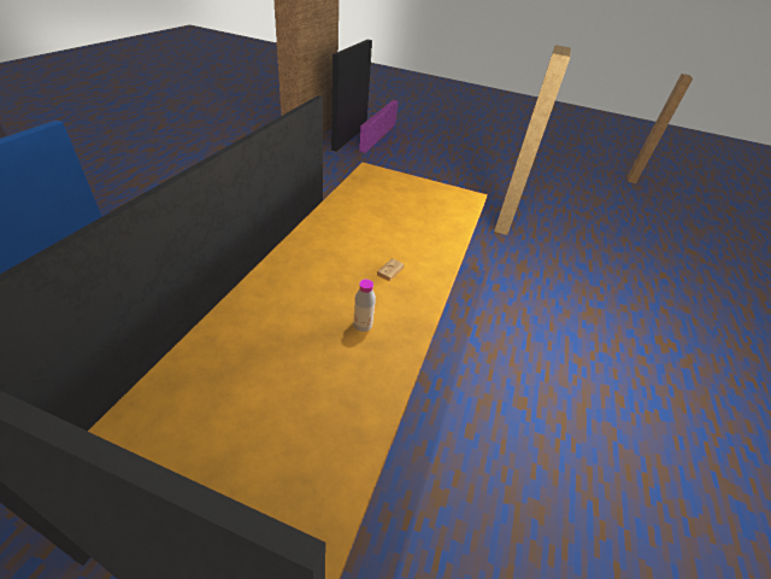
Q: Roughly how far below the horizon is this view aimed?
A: 42 degrees
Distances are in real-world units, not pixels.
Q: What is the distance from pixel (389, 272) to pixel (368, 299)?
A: 0.230 meters
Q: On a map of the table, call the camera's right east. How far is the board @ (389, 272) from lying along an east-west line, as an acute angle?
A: 57 degrees
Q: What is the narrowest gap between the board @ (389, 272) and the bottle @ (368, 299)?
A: 0.154 meters
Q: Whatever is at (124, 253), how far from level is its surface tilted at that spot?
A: 90 degrees
